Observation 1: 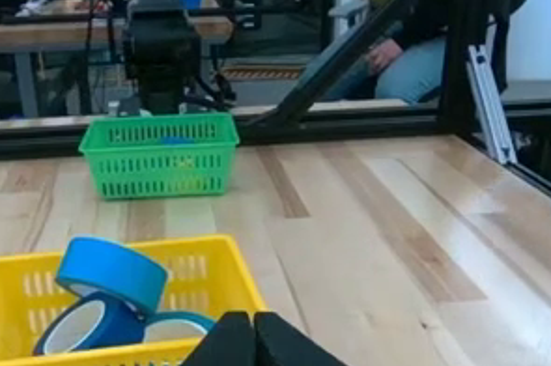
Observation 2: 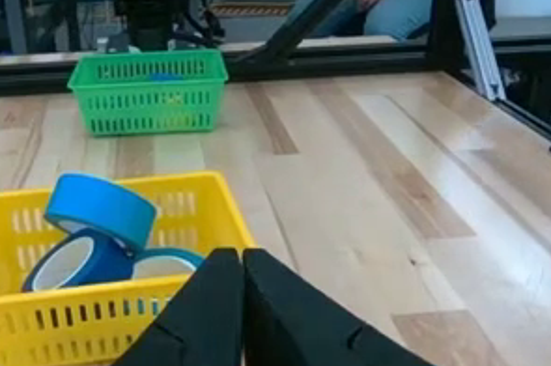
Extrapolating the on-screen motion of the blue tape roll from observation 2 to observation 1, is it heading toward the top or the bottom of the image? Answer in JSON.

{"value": "the bottom"}

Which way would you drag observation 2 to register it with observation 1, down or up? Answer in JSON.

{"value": "down"}

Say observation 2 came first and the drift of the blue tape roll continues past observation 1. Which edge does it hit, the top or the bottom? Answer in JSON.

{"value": "the bottom"}

